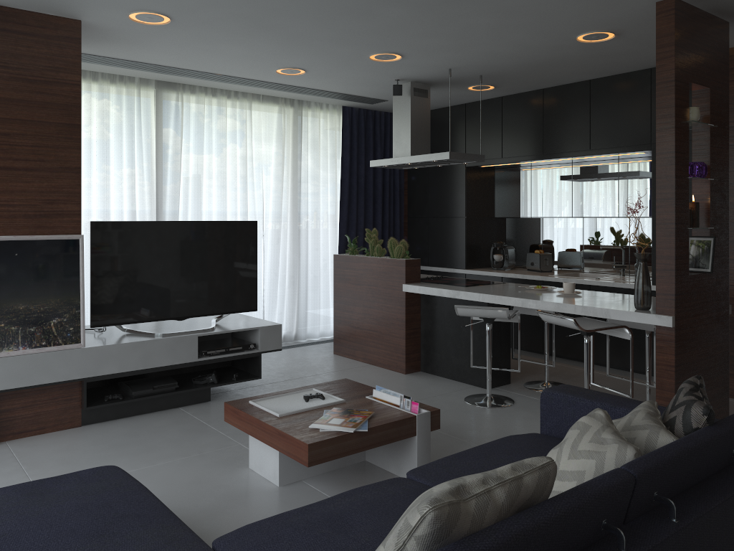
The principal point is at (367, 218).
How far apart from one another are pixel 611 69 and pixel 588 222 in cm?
173

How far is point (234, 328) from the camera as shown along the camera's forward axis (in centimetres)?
464

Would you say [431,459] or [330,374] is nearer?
[431,459]

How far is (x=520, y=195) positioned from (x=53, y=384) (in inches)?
190

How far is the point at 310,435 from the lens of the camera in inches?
111

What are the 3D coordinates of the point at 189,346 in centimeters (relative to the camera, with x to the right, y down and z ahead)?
(-122, 88, 436)

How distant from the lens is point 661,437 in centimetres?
208

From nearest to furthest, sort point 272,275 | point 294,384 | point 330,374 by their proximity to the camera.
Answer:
point 294,384 < point 330,374 < point 272,275

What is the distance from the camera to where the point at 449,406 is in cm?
441

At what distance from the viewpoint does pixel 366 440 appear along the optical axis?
115 inches

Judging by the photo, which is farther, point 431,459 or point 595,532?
point 431,459

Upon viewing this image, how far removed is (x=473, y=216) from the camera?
690 centimetres

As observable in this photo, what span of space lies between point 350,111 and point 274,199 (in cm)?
135

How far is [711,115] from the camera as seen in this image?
385 cm

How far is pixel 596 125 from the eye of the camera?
5.61 m

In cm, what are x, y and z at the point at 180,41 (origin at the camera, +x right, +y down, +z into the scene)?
(-131, -125, 445)

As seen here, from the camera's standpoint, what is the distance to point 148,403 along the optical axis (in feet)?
13.9

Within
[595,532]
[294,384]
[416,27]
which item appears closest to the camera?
[595,532]

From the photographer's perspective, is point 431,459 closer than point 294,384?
Yes

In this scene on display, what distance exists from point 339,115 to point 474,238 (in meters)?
2.01

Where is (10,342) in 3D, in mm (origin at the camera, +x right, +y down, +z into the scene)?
(-2083, 721, 3698)

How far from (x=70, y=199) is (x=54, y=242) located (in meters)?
0.28

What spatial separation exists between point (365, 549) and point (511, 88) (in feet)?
16.2
